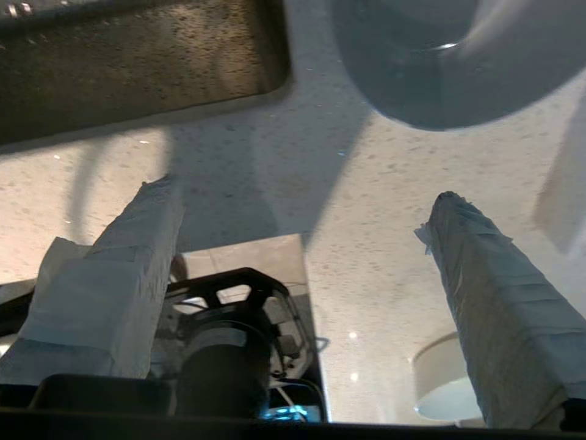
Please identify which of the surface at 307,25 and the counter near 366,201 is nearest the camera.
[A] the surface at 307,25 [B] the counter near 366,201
[A] the surface at 307,25
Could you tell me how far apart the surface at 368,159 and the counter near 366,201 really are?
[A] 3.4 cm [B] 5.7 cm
[A] 3.4 cm
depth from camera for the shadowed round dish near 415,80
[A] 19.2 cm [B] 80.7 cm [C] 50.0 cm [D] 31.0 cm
[A] 19.2 cm
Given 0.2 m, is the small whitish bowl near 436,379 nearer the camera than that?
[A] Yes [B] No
[B] No
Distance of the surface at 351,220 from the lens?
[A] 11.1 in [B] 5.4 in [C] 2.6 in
[A] 11.1 in
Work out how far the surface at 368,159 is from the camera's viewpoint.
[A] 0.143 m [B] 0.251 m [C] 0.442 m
[B] 0.251 m
